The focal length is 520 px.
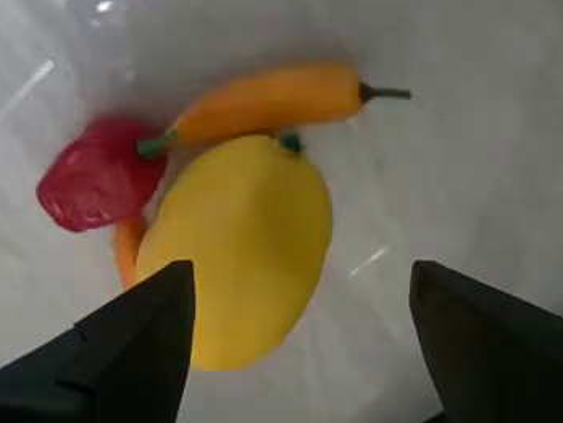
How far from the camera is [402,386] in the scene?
0.212 meters

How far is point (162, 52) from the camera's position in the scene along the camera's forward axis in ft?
0.471

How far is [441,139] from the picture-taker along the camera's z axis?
0.541 feet

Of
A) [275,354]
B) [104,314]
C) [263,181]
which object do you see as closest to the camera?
[104,314]

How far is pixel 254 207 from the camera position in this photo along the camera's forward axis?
0.417ft

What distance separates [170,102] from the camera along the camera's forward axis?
5.91 inches

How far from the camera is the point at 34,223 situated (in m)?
0.163

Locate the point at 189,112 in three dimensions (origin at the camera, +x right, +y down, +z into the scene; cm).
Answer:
(-2.6, -2.8, 14.4)

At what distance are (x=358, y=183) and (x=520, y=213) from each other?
0.191ft

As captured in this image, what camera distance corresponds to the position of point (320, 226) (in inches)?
5.51

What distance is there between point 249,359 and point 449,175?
87mm

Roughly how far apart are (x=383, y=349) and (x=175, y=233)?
108mm

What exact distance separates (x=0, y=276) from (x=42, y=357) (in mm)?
122

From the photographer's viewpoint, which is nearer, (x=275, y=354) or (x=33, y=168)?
(x=33, y=168)

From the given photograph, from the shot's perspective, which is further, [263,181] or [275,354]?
[275,354]

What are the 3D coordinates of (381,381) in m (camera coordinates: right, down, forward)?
(0.039, 0.067, 0.210)

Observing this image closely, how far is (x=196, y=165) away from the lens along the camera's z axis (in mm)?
138
